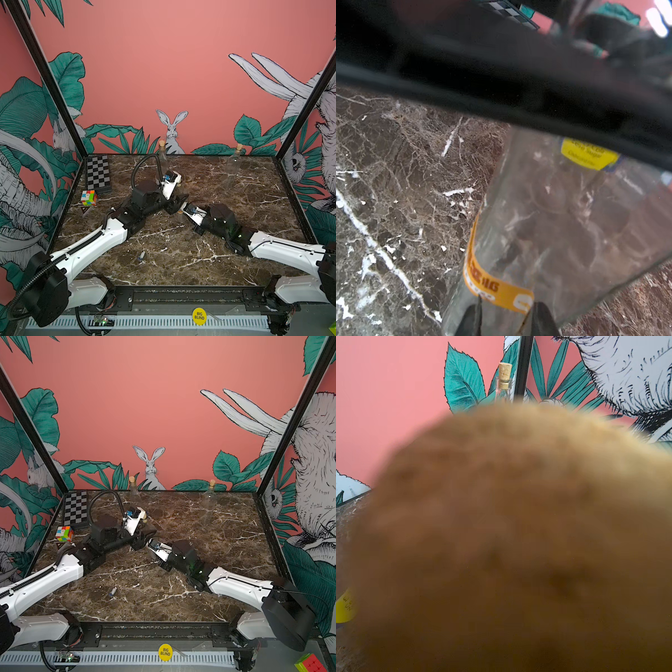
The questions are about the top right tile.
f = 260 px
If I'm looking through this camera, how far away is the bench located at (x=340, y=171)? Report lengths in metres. 0.276 metres
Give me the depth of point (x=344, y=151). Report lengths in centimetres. 29.1 centimetres
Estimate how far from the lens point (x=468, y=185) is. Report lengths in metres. 0.324 metres
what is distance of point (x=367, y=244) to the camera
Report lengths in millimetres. 245 millimetres
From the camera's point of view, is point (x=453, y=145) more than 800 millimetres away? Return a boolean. false
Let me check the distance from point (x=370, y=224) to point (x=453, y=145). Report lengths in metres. 0.141 metres
